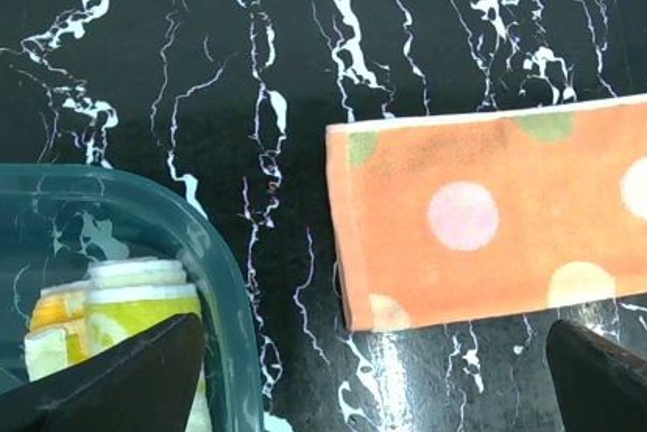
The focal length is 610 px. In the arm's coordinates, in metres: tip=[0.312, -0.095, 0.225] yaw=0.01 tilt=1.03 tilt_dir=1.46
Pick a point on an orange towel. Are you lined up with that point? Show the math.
Orange towel: pixel (468, 217)
Spot straight below the gripper: (306, 341)
Gap right in the picture ≈ 0.099 m
Gap up in the picture ≈ 0.078 m
Picture right, in the arm's axes = (cos(yaw), sin(yaw)) = (cos(0.01), sin(0.01)) = (1.000, 0.010)
Picture up, in the arm's axes = (-sin(yaw), cos(yaw)) = (-0.010, 1.000)
Move = gap right × picture right + gap up × picture up = 0.099 × (1.000, 0.010) + 0.078 × (-0.010, 1.000) = (0.098, 0.079) m
New position = tip + move = (0.312, -0.095) + (0.098, 0.079) = (0.410, -0.016) m
Length of the move = √(0.098² + 0.079²) = 0.126 m
Lined up (within 0.02 m)? 0.126 ≥ 0.02, so no
